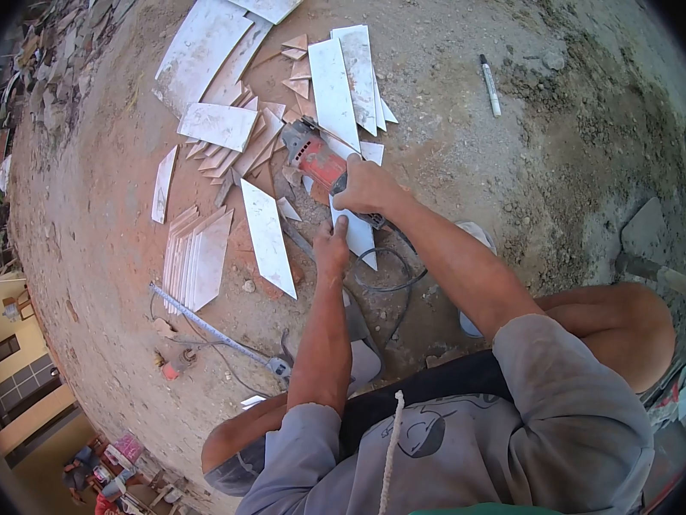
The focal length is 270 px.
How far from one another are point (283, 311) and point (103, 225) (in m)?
0.97

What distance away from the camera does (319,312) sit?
0.39m

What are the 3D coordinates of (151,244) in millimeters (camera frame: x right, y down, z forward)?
(-654, -49, 728)

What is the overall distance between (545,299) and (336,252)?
0.36 meters

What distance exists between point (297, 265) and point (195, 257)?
0.914ft

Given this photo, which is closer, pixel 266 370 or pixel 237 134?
pixel 237 134

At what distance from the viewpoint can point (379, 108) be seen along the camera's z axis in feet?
1.50

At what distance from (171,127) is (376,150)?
618 millimetres

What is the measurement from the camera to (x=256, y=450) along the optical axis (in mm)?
285

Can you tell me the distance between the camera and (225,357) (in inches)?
29.33

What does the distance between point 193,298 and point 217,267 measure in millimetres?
122

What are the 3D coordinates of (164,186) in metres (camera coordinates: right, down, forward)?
(-0.548, -0.222, 0.657)

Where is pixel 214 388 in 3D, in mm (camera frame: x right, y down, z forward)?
(-465, 470, 789)

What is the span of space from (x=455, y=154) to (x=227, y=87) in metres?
0.56

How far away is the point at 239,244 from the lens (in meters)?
0.58

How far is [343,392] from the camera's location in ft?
1.12

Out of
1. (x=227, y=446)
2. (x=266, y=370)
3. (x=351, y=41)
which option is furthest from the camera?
(x=266, y=370)

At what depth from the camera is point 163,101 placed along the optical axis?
22.28 inches

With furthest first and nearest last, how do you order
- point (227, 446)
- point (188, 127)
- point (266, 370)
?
point (266, 370) > point (188, 127) > point (227, 446)

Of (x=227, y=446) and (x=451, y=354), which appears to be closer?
(x=227, y=446)

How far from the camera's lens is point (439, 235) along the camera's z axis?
31.3 cm

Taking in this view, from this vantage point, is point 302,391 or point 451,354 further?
point 451,354

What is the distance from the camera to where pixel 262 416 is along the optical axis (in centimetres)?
36.1
